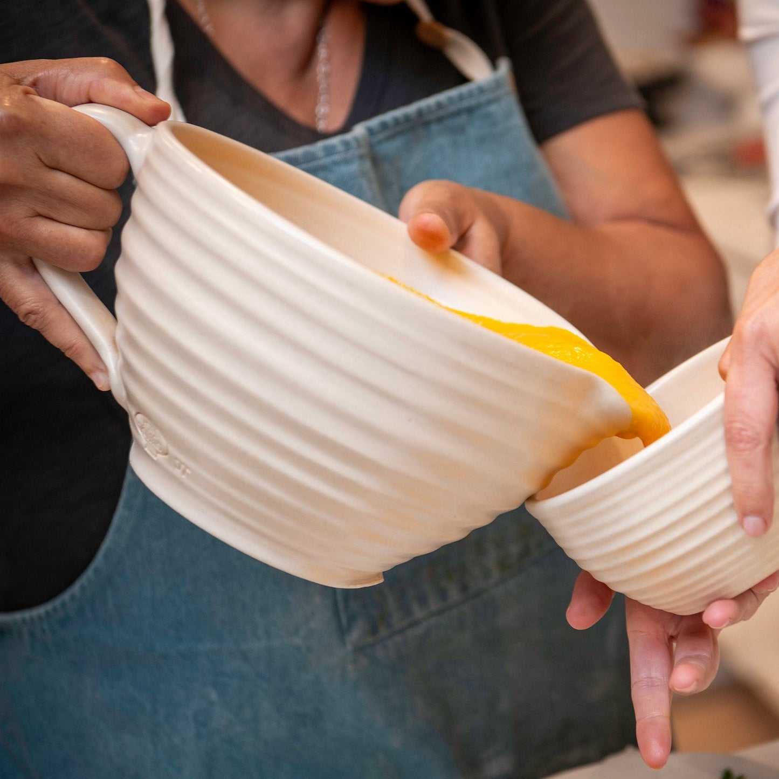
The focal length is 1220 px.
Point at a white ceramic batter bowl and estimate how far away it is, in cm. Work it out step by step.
Location: (318, 367)
Edges: (85, 110), (524, 498)
Size in pixels = sqrt((524 - 85)^2 + (498 - 110)^2) = 586 px
True size: about 25.3 cm
Distance = focal length * true size / size in pixels = 1220 * 25.3 / 586 = 52.7 cm
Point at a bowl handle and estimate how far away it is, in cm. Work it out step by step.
Location: (75, 283)
Edges: (117, 110), (117, 400)
Size in pixels = 400 - 110 = 290 px
True size: about 13.8 cm
Distance = focal length * true size / size in pixels = 1220 * 13.8 / 290 = 58.1 cm
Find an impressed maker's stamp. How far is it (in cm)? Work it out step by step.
Location: (151, 437)
Edges: (138, 413), (162, 456)
Size in pixels = sqrt((162 - 138)^2 + (456 - 413)^2) = 49 px
True size: about 2.3 cm
Distance = focal length * true size / size in pixels = 1220 * 2.3 / 49 = 57.3 cm
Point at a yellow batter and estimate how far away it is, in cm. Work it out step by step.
Location: (580, 358)
Edges: (386, 276), (669, 424)
Size in pixels = sqrt((669 - 386)^2 + (424 - 276)^2) = 319 px
True size: about 15.6 cm
Distance = focal length * true size / size in pixels = 1220 * 15.6 / 319 = 59.7 cm
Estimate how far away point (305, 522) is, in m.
0.550
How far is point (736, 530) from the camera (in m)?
0.582
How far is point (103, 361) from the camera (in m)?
0.587
